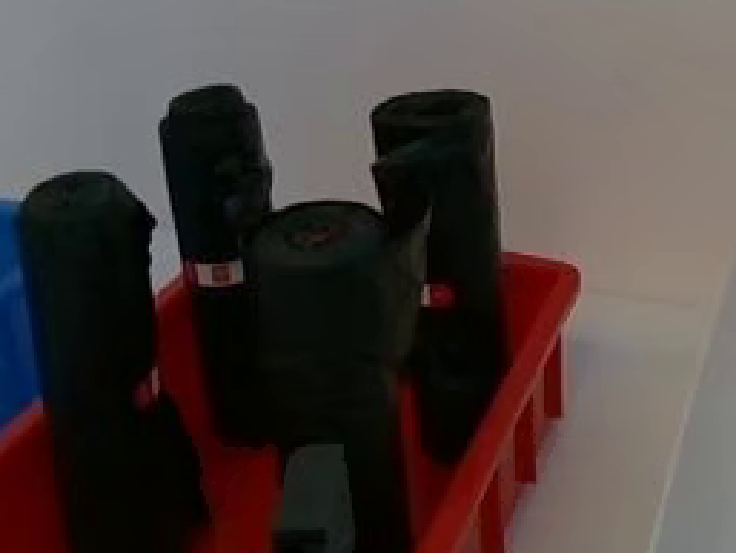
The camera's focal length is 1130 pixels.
| closest between pixel (637, 15) and pixel (299, 365) | pixel (299, 365) |
| viewer distance to pixel (505, 273) | 52.0 centimetres |
| pixel (136, 124) depth from viewpoint | 70.2 centimetres |
| lens-to-pixel (651, 402) distance | 53.3 centimetres |
| pixel (674, 179) depth value | 57.2 centimetres |
| estimated depth of pixel (38, 144) | 74.2 centimetres |
